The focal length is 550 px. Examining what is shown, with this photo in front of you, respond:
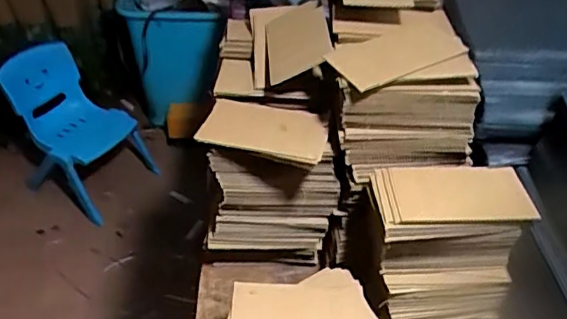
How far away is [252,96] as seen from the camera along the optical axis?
0.662 m

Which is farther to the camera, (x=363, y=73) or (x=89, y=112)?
(x=89, y=112)

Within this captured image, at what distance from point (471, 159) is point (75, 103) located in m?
1.731

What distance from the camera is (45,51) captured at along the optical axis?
1810mm

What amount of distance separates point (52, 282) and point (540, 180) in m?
1.465

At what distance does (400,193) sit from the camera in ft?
2.044

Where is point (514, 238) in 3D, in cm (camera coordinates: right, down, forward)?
(23.8, 8.2, 56.5)

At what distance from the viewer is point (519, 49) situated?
0.550 metres

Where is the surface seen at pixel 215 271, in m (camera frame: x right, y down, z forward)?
(-0.090, 0.148, 0.720)

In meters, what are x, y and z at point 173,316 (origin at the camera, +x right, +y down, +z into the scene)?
(-0.325, 0.463, 1.613)

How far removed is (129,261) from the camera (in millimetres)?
1741

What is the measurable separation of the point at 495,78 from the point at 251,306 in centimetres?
34.5

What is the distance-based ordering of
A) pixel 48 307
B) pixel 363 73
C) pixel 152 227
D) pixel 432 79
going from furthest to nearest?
1. pixel 152 227
2. pixel 48 307
3. pixel 363 73
4. pixel 432 79

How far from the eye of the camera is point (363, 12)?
2.024 feet

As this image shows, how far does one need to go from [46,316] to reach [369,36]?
4.480 feet

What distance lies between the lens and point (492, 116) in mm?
574

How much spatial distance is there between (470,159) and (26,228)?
1632mm

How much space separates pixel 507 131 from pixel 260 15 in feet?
1.125

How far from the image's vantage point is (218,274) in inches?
28.25

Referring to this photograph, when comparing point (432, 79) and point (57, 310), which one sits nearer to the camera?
point (432, 79)

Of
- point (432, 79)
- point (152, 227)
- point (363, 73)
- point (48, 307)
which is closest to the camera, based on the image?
point (432, 79)

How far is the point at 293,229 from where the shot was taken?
0.686 m

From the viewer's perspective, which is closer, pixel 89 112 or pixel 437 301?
pixel 437 301
